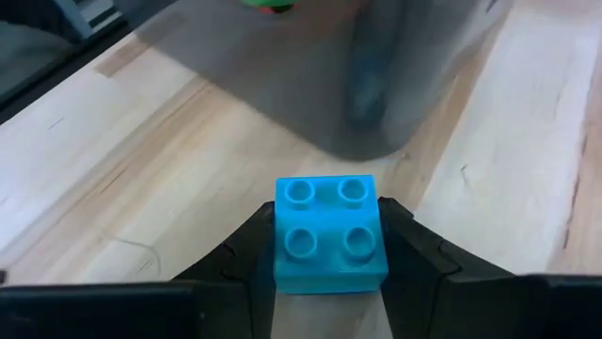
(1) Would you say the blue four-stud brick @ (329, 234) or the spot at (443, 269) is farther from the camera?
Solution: the blue four-stud brick @ (329, 234)
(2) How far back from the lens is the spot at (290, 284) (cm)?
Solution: 8.5 centimeters
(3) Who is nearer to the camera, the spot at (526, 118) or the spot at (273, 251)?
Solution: the spot at (273, 251)
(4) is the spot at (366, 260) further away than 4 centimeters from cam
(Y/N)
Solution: Y
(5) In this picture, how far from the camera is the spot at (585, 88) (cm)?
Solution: 11.7 centimeters
